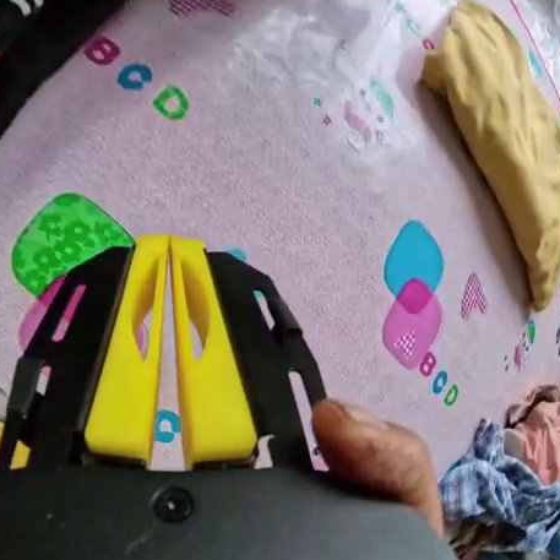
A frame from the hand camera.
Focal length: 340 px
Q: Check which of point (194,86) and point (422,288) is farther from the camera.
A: Point (422,288) is deeper.
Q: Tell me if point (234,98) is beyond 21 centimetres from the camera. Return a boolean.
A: True
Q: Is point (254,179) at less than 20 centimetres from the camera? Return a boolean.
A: False
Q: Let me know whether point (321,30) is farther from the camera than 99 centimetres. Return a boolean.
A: False
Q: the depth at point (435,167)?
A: Looks like 51.2 centimetres.
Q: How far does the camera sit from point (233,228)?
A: Roughly 36.3 centimetres from the viewpoint.
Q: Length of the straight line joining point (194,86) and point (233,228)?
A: Estimated: 16.2 centimetres.
